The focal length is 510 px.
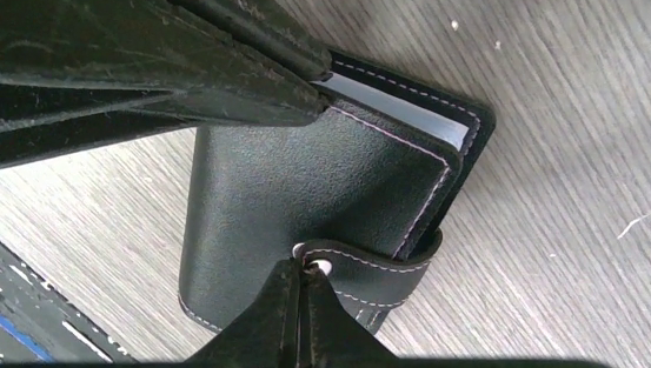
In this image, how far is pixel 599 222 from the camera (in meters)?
0.15

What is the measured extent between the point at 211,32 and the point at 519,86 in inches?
3.27

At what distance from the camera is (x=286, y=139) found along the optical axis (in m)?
0.14

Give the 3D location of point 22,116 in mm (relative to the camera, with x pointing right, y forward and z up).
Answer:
(-51, 84, 11)

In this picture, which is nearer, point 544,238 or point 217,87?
point 217,87

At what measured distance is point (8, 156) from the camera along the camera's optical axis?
100 millimetres

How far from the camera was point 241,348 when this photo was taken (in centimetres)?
8.0

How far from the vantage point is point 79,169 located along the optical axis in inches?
7.61

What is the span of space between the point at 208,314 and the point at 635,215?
0.447 ft

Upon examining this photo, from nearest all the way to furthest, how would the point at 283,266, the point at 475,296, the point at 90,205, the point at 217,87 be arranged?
the point at 217,87, the point at 283,266, the point at 475,296, the point at 90,205

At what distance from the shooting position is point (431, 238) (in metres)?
0.14

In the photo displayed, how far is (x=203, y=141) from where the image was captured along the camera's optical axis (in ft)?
0.49

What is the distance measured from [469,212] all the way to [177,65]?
4.24 inches

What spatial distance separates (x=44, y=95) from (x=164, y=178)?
100 millimetres

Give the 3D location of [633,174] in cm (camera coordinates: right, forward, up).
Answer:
(8.2, 13.7, 0.2)

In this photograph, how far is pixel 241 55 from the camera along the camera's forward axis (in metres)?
0.09

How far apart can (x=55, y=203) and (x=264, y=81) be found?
15.2 cm

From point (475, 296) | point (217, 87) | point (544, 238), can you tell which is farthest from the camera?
point (475, 296)

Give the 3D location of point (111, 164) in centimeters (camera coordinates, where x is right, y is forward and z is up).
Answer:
(-8.0, 18.7, 0.7)

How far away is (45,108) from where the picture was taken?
0.277 ft

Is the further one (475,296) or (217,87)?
(475,296)

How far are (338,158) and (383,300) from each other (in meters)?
0.05

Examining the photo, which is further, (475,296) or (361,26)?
(475,296)
